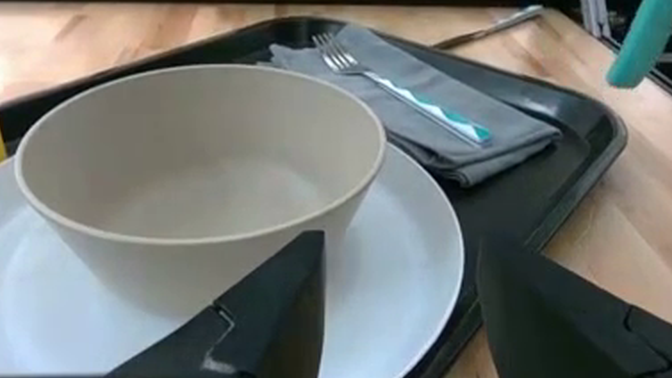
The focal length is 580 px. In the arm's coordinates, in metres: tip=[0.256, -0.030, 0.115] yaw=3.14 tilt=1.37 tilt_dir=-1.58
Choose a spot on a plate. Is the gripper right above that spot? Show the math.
Plate: at (382, 257)
Going straight down, the gripper lands: below the picture
Error right in the picture ≈ 0.012 m
Error up in the picture ≈ 0.145 m
Picture right, in the arm's axes = (cos(yaw), sin(yaw)) = (cos(3.14), sin(3.14)) = (-1.000, 0.002)
Picture up, in the arm's axes = (-sin(yaw), cos(yaw)) = (-0.002, -1.000)
Move = error right * picture right + error up * picture up = 0.012 * (-1.000, 0.002) + 0.145 * (-0.002, -1.000) = (-0.012, -0.145) m
Target = tip + move = (0.256, -0.030) + (-0.012, -0.145) = (0.244, -0.175) m
Length of the move = sqrt((-0.012)^2 + (-0.145)^2) = 0.145 m
Lined up (within 0.02 m)? 0.145 >= 0.02, so no
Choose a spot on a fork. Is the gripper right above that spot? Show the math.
Fork: at (405, 91)
Going straight down, the gripper lands: below the picture
Error right in the picture ≈ 0.039 m
Error up in the picture ≈ 0.346 m
Picture right, in the arm's axes = (cos(yaw), sin(yaw)) = (cos(3.14), sin(3.14)) = (-1.000, 0.002)
Picture up, in the arm's axes = (-sin(yaw), cos(yaw)) = (-0.002, -1.000)
Move = error right * picture right + error up * picture up = 0.039 * (-1.000, 0.002) + 0.346 * (-0.002, -1.000) = (-0.040, -0.346) m
Target = tip + move = (0.256, -0.030) + (-0.040, -0.346) = (0.216, -0.376) m
Length of the move = sqrt((-0.040)^2 + (-0.346)^2) = 0.348 m
Lined up (within 0.02 m)? 0.348 >= 0.02, so no
